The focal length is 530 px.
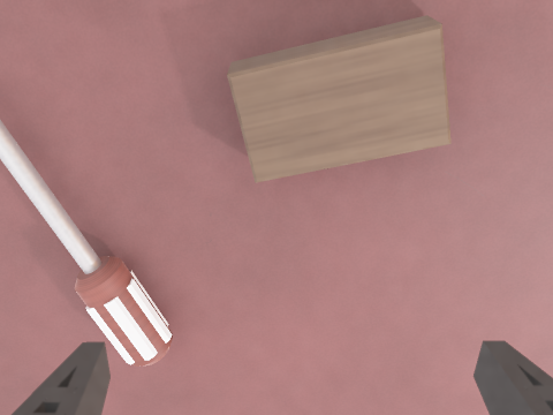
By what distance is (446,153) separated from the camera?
0.169 m

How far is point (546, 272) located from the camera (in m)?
0.189

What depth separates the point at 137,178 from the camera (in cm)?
17.3

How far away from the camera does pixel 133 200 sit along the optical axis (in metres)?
0.177

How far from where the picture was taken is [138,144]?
16.8 cm

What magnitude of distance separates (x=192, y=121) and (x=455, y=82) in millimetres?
79

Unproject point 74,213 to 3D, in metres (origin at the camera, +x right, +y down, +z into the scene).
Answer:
(-0.070, 0.002, 0.179)

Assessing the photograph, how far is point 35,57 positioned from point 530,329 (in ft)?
0.637

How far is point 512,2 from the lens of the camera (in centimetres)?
14.8

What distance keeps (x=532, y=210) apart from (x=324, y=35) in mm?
90

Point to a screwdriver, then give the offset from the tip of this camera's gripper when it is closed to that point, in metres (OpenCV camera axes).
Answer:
(98, 276), offset (-0.062, -0.009, 0.060)

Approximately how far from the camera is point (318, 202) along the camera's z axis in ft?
0.580

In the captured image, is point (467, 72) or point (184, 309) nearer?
point (467, 72)

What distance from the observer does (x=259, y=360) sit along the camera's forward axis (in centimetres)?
20.9

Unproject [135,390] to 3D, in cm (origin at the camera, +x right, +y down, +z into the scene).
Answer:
(-5.9, 7.6, 21.8)

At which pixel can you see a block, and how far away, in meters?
(343, 99), 0.144 meters

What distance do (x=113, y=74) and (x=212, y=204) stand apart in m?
0.052
